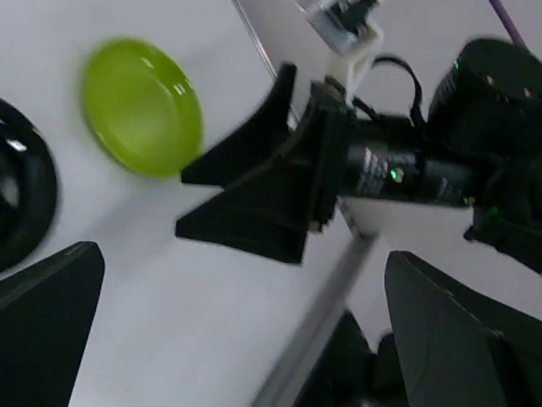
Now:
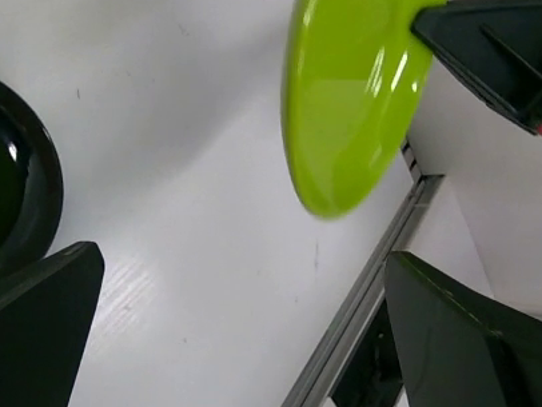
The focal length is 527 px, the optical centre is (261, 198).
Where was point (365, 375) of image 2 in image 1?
[320, 399]
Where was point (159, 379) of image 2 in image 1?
[136, 371]
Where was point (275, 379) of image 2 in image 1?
[238, 391]
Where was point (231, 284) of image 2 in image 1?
[196, 299]
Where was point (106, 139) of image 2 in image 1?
[95, 168]
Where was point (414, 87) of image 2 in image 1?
hidden
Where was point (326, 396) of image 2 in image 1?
out of view
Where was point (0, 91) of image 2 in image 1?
[21, 119]
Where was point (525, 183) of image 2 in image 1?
[445, 234]
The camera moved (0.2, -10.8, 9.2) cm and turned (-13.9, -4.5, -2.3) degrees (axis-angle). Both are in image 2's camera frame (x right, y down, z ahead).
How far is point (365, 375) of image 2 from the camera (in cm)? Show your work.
Same point in image 1: (320, 399)
Lens distortion: small
With the camera's turn undone = (320, 399) rotated by (13.9, 4.5, 2.3) degrees = (352, 267)
Parallax in y = 267 − 375 = -108 px
Pixels from centre = 267 − 198 = 69 px
Depth = (focal length × move down − pixels from centre × move ahead) / parallax = (527 × (-10.8) − 69 × 9.2) / (-108) = (-5691.6 − 634.8) / (-108) = -6326.4 / (-108) = 58.6 cm
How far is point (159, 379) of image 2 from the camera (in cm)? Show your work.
Same point in image 1: (136, 371)
Lens distortion: small
With the camera's turn undone = (136, 371) rotated by (13.9, 4.5, 2.3) degrees = (180, 232)
Parallax in y = 232 − 379 = -147 px
Pixels from centre = 232 − 198 = 34 px
Depth = (focal length × move down − pixels from centre × move ahead) / parallax = (527 × (-10.8) − 34 × 9.2) / (-147) = (-5691.6 − 312.8) / (-147) = -6004.4 / (-147) = 40.8 cm
